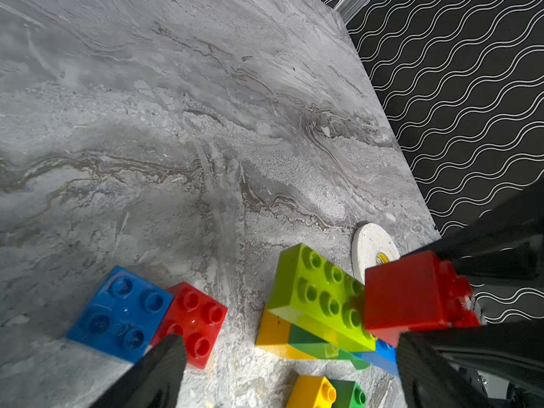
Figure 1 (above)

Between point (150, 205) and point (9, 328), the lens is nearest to point (9, 328).
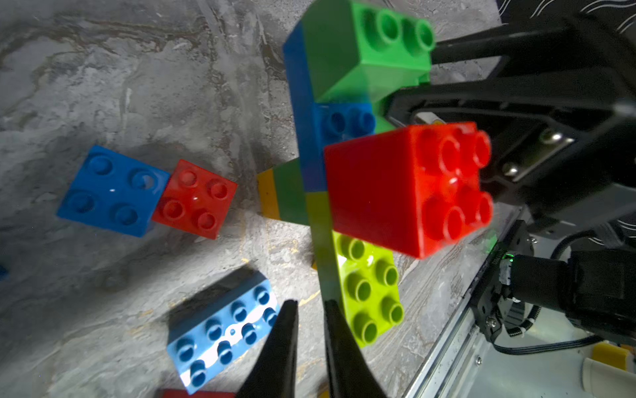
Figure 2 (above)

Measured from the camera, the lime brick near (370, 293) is 10.1cm away.
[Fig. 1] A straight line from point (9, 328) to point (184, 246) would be 9.0cm long.
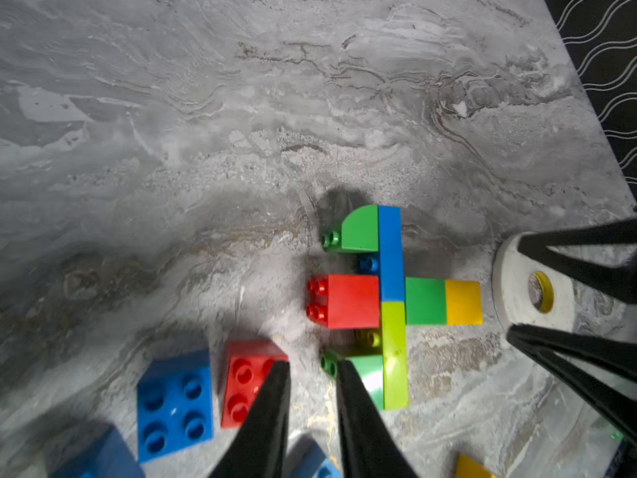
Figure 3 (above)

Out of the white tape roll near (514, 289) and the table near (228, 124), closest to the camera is the table.
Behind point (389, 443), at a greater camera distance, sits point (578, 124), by 33.0cm.
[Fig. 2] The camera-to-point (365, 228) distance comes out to 8.1cm.
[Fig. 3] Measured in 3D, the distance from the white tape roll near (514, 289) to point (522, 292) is 1.3cm.
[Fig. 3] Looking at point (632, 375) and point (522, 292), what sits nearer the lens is point (632, 375).
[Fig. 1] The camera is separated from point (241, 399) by 18.3cm.
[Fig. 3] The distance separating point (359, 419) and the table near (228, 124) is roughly 19.0cm.
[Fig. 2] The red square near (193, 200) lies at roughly 11.6cm from the camera.
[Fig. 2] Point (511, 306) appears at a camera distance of 35.2cm.
